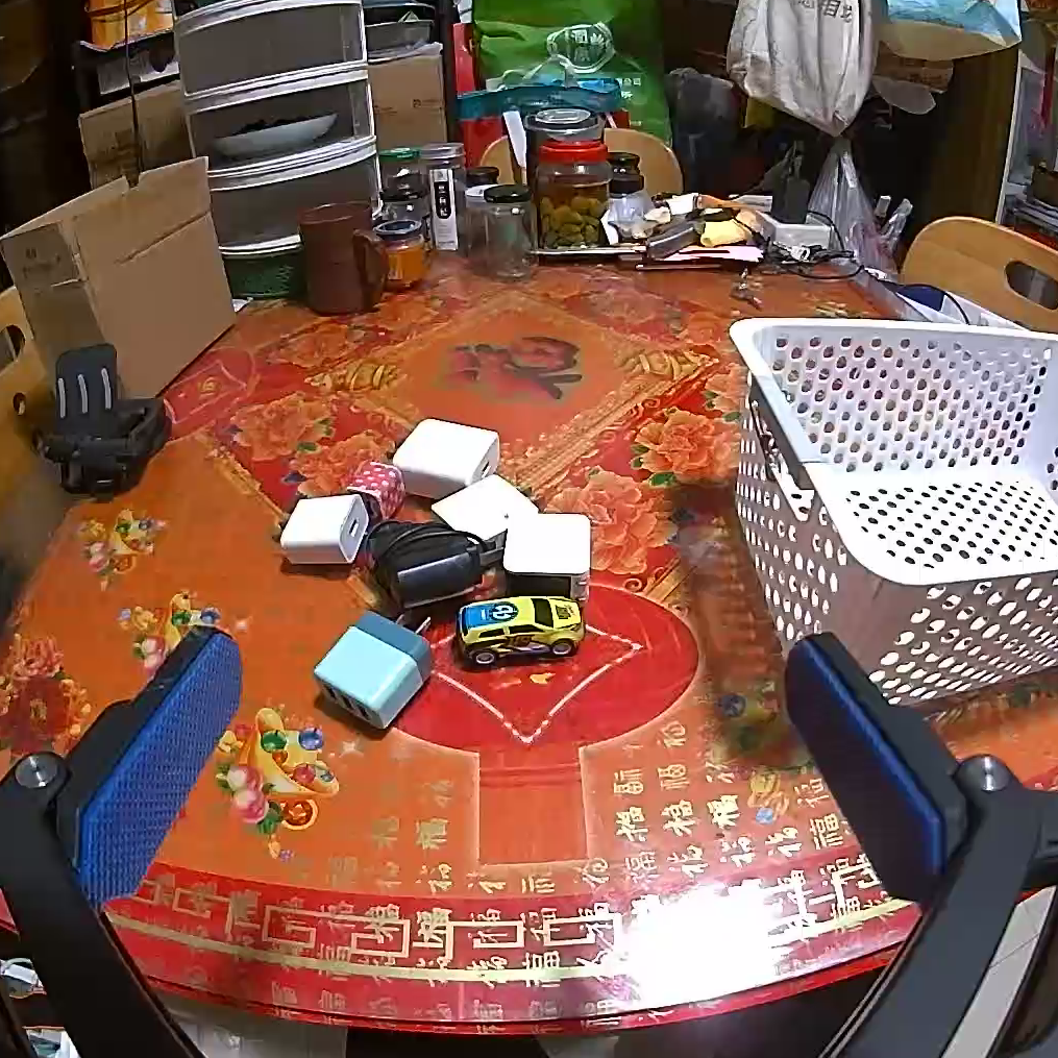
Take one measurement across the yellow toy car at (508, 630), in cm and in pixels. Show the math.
True span ≈ 6.4 cm
Endpoints: (456, 638), (582, 620)
Apparent span = sqrt((582 - 456)^2 + (638 - 620)^2) = 127 px
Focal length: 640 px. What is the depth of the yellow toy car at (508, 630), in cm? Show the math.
Distance from the camera = focal length * true span / apparent span = 640 * 6.4 / 127 = 32.3 cm
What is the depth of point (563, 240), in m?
0.79
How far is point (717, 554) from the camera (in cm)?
37.8
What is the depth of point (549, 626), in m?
0.31
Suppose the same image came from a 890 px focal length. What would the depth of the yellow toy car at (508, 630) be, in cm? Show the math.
Distance from the camera = focal length * true span / apparent span = 890 * 6.4 / 127 = 44.9 cm
